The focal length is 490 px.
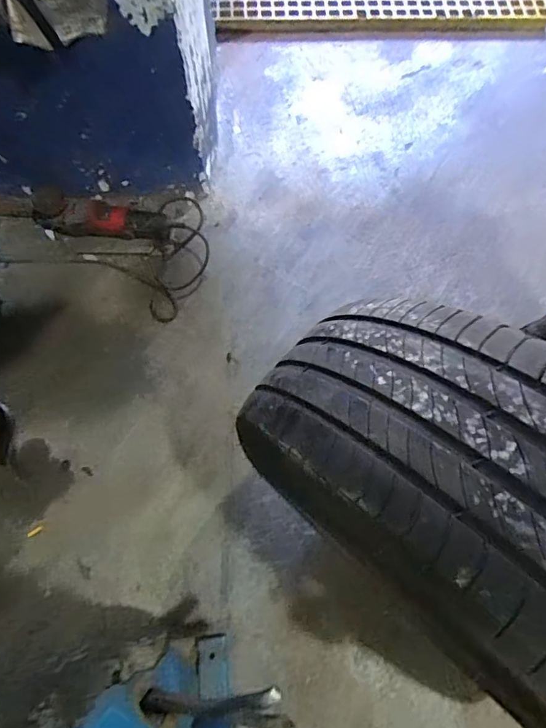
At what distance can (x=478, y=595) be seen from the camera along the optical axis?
319 millimetres

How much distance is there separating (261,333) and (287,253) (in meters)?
0.205

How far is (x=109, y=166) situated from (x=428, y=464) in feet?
3.155

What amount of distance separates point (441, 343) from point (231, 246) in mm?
777

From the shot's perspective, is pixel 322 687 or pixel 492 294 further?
pixel 492 294

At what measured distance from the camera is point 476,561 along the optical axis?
325 mm

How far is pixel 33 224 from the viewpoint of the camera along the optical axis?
1.104 meters

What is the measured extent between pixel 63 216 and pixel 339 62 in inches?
34.47

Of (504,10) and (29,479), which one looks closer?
(29,479)

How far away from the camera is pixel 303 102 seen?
4.175 feet

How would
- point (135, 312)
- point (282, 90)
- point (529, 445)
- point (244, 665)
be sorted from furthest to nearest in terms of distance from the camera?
point (282, 90), point (135, 312), point (244, 665), point (529, 445)

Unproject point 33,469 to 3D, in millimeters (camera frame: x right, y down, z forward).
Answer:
(-444, 195, 935)

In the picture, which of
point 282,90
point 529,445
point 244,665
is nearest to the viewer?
point 529,445

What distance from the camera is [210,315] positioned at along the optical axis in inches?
41.94

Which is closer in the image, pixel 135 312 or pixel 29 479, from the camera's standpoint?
pixel 29 479

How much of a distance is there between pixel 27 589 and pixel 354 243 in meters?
0.953

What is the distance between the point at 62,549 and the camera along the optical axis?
2.980ft

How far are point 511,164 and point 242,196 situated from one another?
2.240 ft

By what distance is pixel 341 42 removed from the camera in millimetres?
1338

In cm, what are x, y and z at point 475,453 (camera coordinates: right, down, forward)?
(14.5, 6.3, 35.2)

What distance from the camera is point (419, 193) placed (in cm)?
118.8

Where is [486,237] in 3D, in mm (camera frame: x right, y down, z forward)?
(504, -301, 1134)

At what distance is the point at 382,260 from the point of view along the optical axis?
111.8cm
